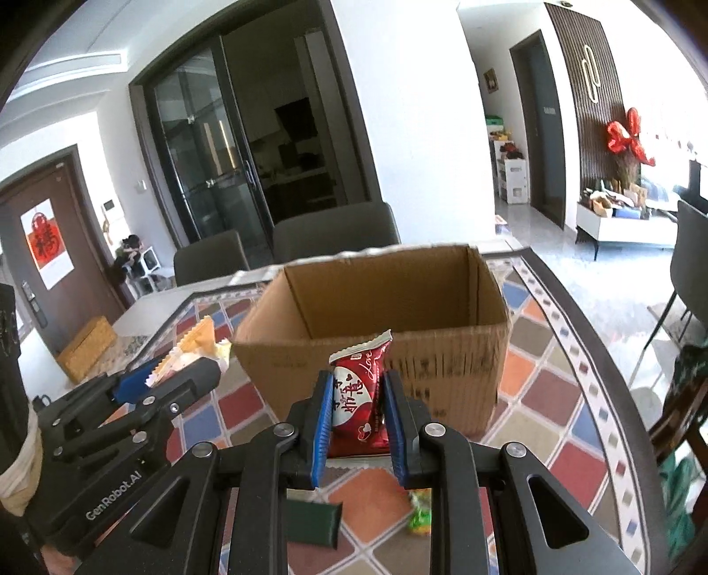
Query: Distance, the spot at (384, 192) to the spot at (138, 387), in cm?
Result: Approximately 138.7 cm.
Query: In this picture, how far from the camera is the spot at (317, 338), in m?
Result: It's about 0.393 m away.
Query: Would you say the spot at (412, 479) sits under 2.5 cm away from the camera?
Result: No.
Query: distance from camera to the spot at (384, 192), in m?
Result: Depth: 1.325 m.
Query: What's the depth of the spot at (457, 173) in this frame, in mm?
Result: Around 1205 mm.
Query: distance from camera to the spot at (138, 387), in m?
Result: The spot at (138, 387) sits about 0.119 m away.
